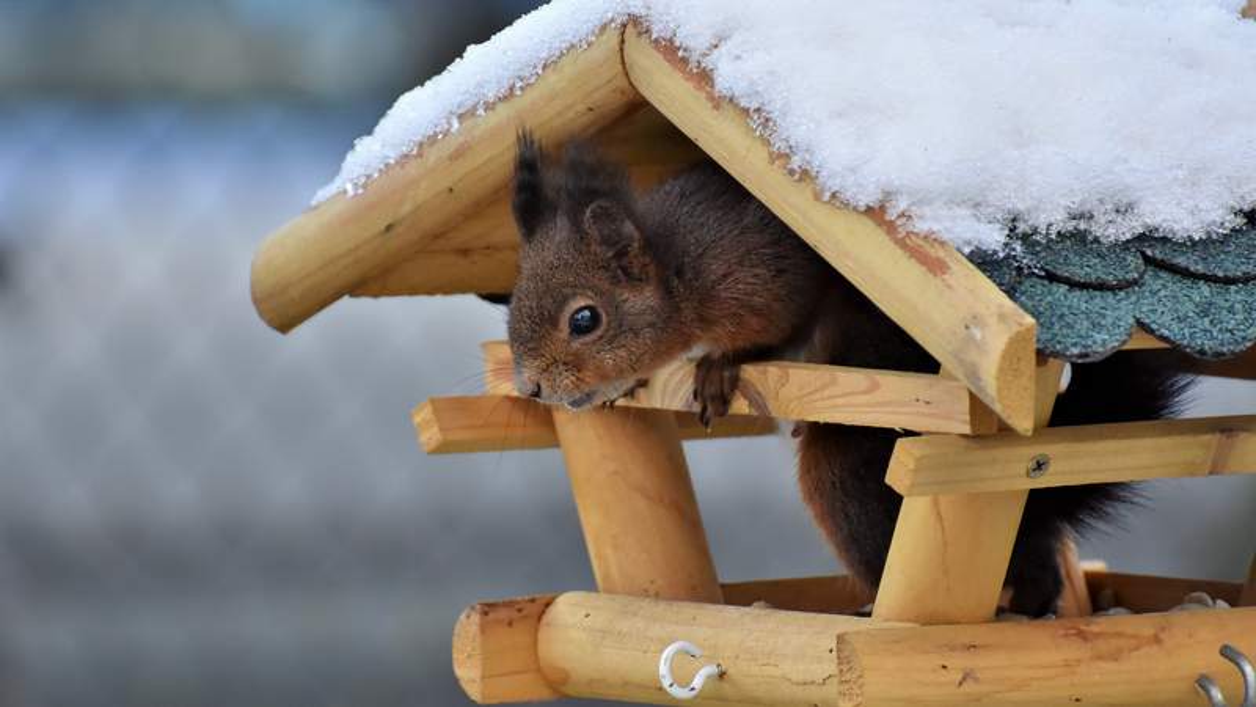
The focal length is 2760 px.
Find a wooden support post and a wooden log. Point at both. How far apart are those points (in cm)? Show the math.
Wooden support post: pixel (958, 544), depth: about 68.9 cm
Wooden log: pixel (803, 393), depth: about 71.6 cm
Gap across the image: about 5.3 cm
Depth gap = 71.6 - 68.9 = 2.7 cm
Distance = sqrt(gap across the image^2 + depth gap^2) = sqrt(5.3^2 + 2.7^2) = 5.9 cm
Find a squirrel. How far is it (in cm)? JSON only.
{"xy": [748, 311], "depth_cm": 76.8}
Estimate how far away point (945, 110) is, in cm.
67.3
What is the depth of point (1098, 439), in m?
0.668
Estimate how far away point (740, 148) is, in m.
0.699
